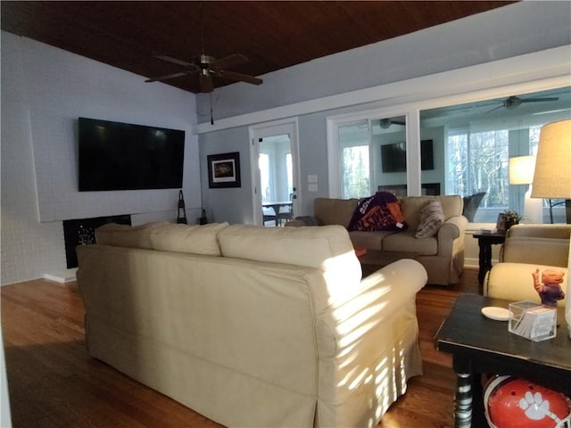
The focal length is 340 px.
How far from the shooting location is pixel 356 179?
5.28 metres

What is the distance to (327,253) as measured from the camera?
1317 mm

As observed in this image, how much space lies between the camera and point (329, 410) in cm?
125

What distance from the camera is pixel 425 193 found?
4.70 meters

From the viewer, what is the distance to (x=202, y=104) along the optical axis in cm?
659

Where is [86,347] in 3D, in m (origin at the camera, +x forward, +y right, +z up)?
(2.47, -1.44, -0.96)

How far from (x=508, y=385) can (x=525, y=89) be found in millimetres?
3842

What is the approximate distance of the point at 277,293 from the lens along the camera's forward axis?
4.26ft

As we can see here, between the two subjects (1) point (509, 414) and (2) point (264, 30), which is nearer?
(1) point (509, 414)

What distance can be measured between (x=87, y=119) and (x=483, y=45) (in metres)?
5.18

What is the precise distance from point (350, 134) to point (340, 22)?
158cm

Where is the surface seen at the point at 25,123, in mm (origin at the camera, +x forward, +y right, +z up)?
(4461, -3391, 1181)

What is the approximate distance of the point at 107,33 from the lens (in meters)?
4.40

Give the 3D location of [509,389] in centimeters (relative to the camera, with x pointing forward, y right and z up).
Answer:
(120, 78, -61)

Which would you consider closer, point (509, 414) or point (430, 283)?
point (509, 414)

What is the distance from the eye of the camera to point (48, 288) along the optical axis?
165 inches

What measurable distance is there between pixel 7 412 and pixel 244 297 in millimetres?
811

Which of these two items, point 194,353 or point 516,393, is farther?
point 194,353

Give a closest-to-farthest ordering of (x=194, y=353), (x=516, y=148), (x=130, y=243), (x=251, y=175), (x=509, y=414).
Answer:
1. (x=509, y=414)
2. (x=194, y=353)
3. (x=130, y=243)
4. (x=516, y=148)
5. (x=251, y=175)

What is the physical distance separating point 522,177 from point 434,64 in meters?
1.75

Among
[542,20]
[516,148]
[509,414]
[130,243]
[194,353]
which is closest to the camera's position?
[509,414]

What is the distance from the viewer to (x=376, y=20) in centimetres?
405

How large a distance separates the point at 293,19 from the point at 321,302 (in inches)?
151
